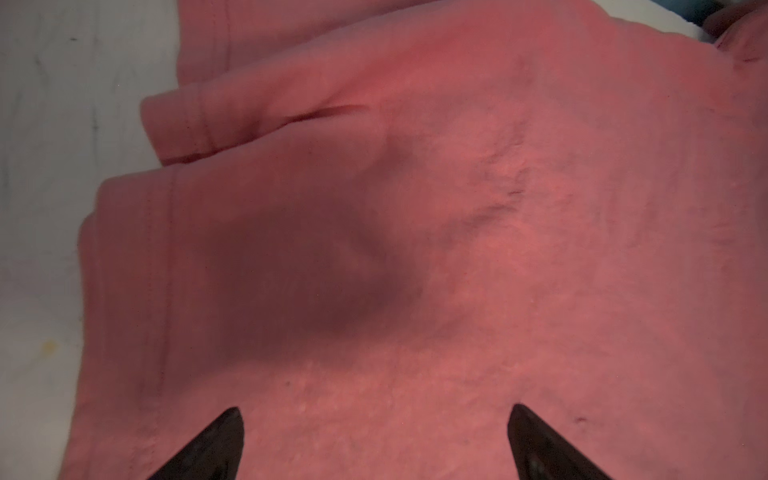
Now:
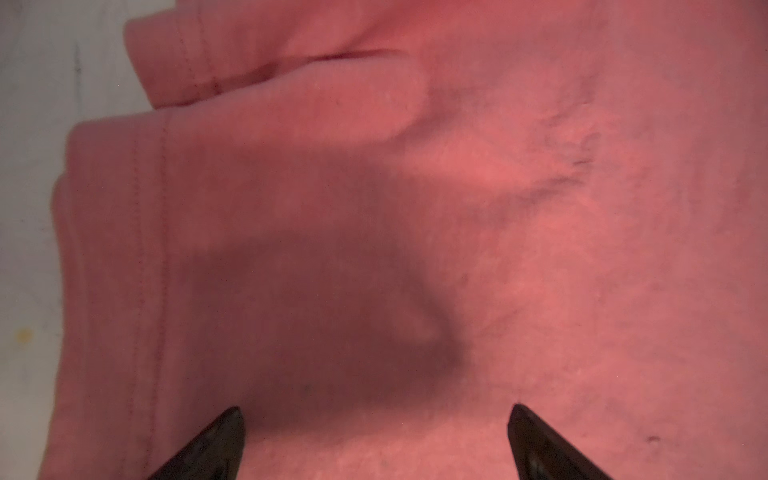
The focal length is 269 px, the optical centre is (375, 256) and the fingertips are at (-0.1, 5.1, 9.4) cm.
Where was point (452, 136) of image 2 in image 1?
[405, 175]
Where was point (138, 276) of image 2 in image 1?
[147, 296]
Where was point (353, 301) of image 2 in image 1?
[326, 311]
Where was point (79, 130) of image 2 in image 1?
[106, 186]
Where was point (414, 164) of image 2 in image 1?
[375, 198]
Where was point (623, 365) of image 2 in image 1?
[554, 359]
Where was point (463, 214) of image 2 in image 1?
[416, 237]
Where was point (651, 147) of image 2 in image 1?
[574, 177]
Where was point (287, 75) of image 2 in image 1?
[269, 135]
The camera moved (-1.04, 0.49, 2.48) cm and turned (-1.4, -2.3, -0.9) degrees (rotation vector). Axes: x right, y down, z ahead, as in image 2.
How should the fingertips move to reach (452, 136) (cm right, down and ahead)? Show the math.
Same point in image 1: (405, 175)
Lens distortion: small
With the camera's turn undone = (405, 175) rotated by (1.4, 2.3, 0.9) degrees = (418, 168)
Shift in x = 418 − 452 = -34 px
Pixels from centre = 418 − 375 = 43 px
Depth = (focal length × move right − pixels from centre × move ahead) ÷ shift = (269 × (-1.04) − 43 × 2.48) ÷ (-34) = (-279.76 − 106.64) ÷ (-34) = -386.4 ÷ (-34) = 11.4 cm
Right of the camera ≈ 3.3 cm
Down from the camera ≈ -4.8 cm
Offset = (right, down, depth) − fingertips = (3.3, -4.8, 11.4) − (-0.1, 5.1, 9.4) = (3.4, -9.9, 2.0) cm
Between the fingers? no
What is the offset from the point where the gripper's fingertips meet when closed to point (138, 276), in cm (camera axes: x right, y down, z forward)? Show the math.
Same point in image 1: (147, 296)
Lens distortion: small
With the camera's turn undone = (147, 296) rotated by (1.4, 2.3, 0.9) degrees = (165, 285)
Shift in x = 165 − 138 = 27 px
Pixels from centre = 165 − 375 = -210 px
Depth = (focal length × move right − pixels from centre × move ahead) ÷ shift = (269 × (-1.04) − (-210) × 2.48) ÷ 27 = (-279.76 − (-520.8)) ÷ 27 = 241.04 ÷ 27 = 8.9 cm
Right of the camera = (x − centre x) × depth ÷ focal length = (138 − 375) × 8.9 ÷ 269 = -7.8 cm
Down from the camera = (y − centre y) × depth ÷ focal length = (276 − 256) × 8.9 ÷ 269 = 0.7 cm
Offset = (right, down, depth) − fingertips = (-7.8, 0.7, 8.9) − (-0.1, 5.1, 9.4) = (-7.7, -4.4, -0.5) cm
Between the fingers? no
